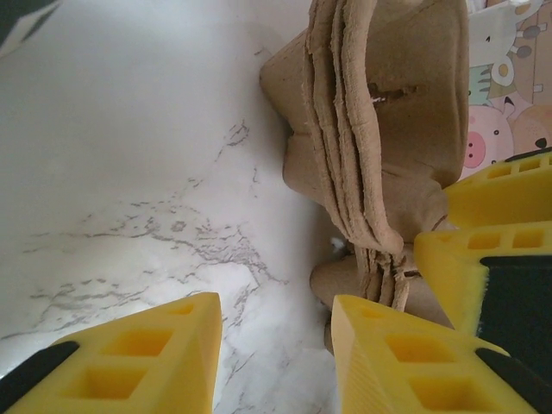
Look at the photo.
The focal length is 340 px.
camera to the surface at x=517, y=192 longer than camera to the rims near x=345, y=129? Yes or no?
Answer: Yes
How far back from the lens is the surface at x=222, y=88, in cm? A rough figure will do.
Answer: 13 cm
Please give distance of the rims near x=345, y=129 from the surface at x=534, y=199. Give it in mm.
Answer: 101 mm
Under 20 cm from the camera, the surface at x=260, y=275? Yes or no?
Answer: Yes
